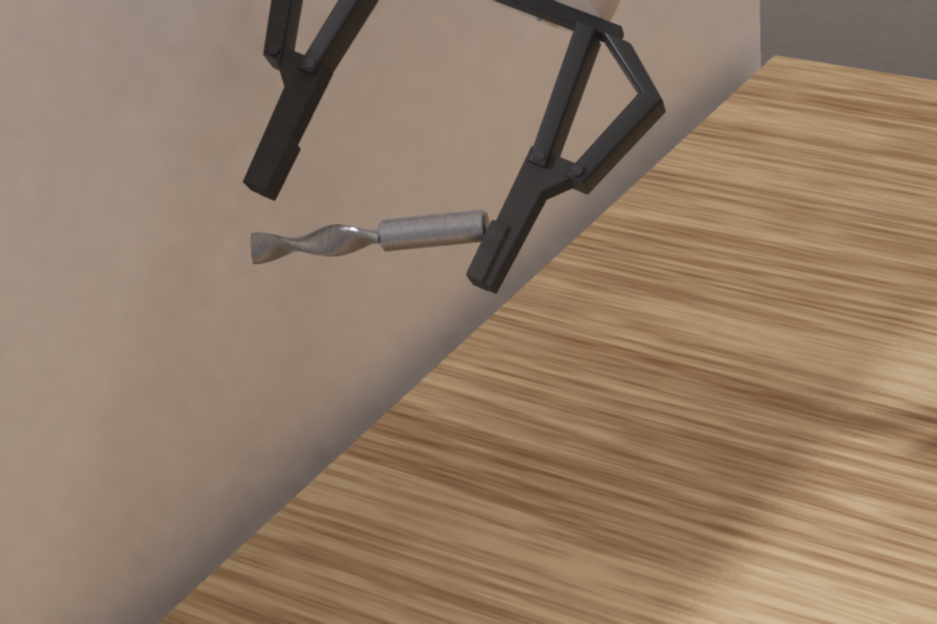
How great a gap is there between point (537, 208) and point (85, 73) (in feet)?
0.555

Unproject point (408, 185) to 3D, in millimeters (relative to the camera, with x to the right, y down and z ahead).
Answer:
(-27, -58, 929)

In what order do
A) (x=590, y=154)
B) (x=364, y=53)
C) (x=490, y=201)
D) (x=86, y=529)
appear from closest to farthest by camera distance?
(x=590, y=154) < (x=86, y=529) < (x=364, y=53) < (x=490, y=201)

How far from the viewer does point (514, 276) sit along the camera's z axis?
103.3 centimetres

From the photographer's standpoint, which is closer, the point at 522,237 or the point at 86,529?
the point at 522,237

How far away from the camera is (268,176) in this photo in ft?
2.440

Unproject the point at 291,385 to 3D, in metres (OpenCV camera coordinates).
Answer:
(-0.077, 0.032, 0.882)

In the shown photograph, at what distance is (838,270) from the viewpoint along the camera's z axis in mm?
998

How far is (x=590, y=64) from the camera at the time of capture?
29.23 inches

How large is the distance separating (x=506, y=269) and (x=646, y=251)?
31.4cm

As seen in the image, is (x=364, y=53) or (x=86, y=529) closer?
(x=86, y=529)

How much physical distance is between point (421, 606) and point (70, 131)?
233 mm

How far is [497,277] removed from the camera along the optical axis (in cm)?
72.1

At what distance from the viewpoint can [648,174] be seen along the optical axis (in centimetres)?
110.4

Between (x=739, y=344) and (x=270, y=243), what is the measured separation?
29.0 centimetres

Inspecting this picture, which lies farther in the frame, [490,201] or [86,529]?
[490,201]

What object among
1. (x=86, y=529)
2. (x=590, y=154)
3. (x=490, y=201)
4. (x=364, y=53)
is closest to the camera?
(x=590, y=154)

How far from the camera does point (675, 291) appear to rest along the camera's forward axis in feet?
3.264

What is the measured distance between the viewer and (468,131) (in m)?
0.964

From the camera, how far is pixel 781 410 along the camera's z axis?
89.8 centimetres

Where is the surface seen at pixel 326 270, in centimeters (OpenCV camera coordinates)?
(-6.2, -1.8, 88.6)

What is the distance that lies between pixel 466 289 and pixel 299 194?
0.521ft

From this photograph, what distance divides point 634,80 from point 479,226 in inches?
3.01
